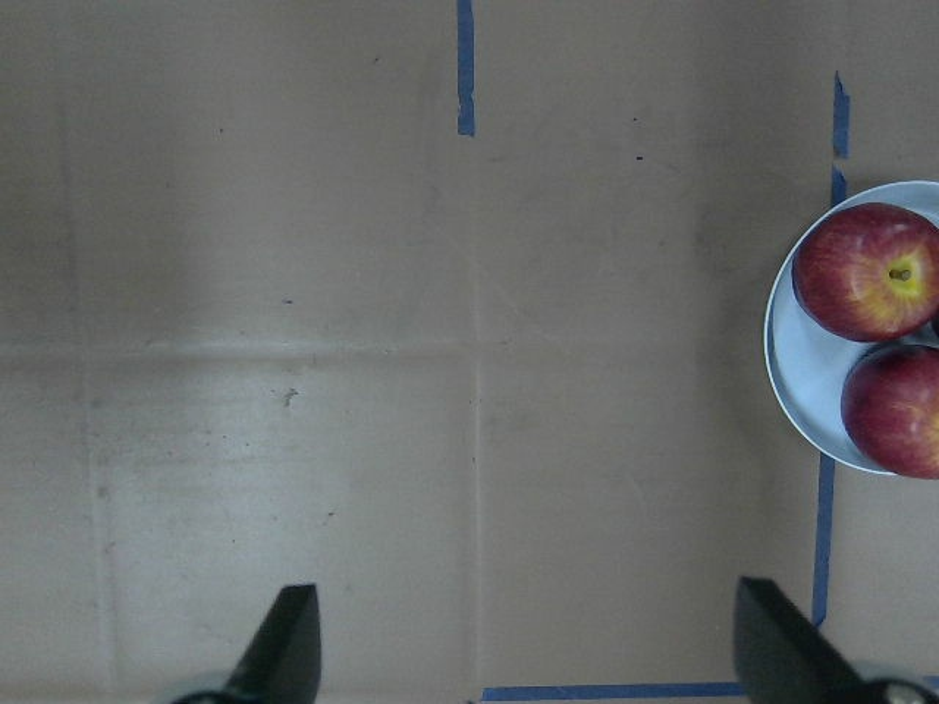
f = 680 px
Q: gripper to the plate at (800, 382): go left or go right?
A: right
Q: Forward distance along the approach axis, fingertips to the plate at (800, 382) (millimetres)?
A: 277 millimetres
